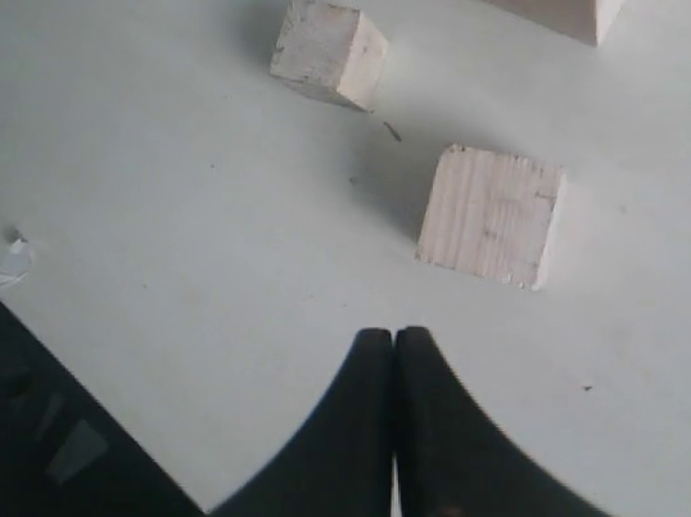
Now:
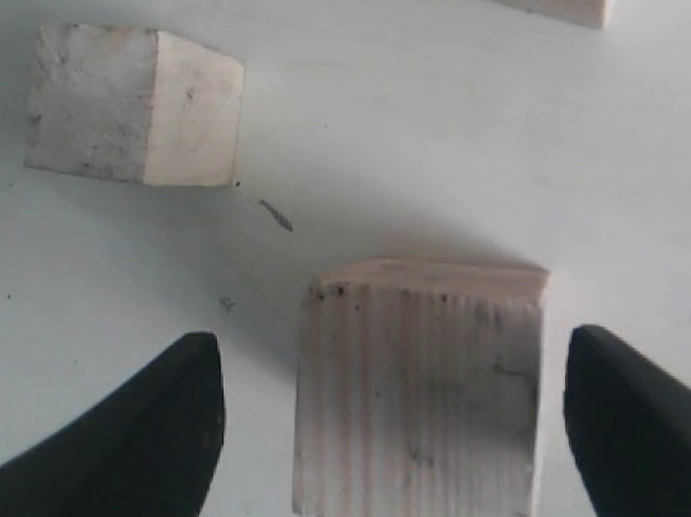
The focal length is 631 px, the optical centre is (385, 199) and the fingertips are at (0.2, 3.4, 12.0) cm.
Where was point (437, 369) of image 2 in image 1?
[506, 192]
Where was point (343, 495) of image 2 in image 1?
[445, 250]
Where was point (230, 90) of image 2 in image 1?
[380, 54]
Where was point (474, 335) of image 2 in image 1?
[528, 177]
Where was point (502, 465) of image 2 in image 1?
[530, 240]
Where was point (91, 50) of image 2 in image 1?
[320, 16]
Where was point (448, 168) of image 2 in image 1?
[505, 114]
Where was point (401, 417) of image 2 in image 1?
[483, 214]
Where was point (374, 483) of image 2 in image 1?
[462, 245]
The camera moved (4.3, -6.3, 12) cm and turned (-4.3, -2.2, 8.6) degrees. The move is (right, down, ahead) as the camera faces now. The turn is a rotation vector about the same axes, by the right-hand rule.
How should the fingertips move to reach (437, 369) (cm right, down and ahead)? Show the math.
Match in image 1: (506, 192)
Lens distortion: small
Corrected for the turn = (506, 192) rotated by (4.3, 2.2, -8.6) degrees = (526, 124)
Parallax in y = 124 - 369 = -245 px
Pixels from centre = 124 - 199 = -75 px
Depth = (focal length * move down - pixels from centre * move ahead) / parallax = (631 * (-6.3) - (-75) * 12) / (-245) = (-3975.3 - (-900)) / (-245) = -3075.3 / (-245) = 12.6 cm
Right of the camera = (x - centre x) * depth / focal length = (437 - 385) * 12.6 / 631 = 1.0 cm
Down from the camera = (y - centre y) * depth / focal length = (369 - 199) * 12.6 / 631 = 3.4 cm
Offset = (right, down, depth) - fingertips = (1.0, 3.4, 12.6) - (0.2, 3.4, 12.0) = (0.8, 0.0, 0.6) cm
Is that point where the fingertips would close? maybe
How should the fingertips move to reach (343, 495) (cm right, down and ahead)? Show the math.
Match in image 1: (445, 250)
Lens distortion: small
Corrected for the turn = (445, 250) rotated by (4.3, 2.2, -8.6) degrees = (473, 191)
Parallax in y = 191 - 495 = -304 px
Pixels from centre = 191 - 199 = -8 px
Depth = (focal length * move down - pixels from centre * move ahead) / parallax = (631 * (-6.3) - (-8) * 12) / (-304) = (-3975.3 - (-96)) / (-304) = -3879.3 / (-304) = 12.8 cm
Right of the camera = (x - centre x) * depth / focal length = (343 - 385) * 12.8 / 631 = -0.9 cm
Down from the camera = (y - centre y) * depth / focal length = (495 - 199) * 12.8 / 631 = 6.0 cm
Offset = (right, down, depth) - fingertips = (-0.9, 6.0, 12.8) - (0.2, 3.4, 12.0) = (-1.1, 2.6, 0.8) cm
Is that point where the fingertips would close? no
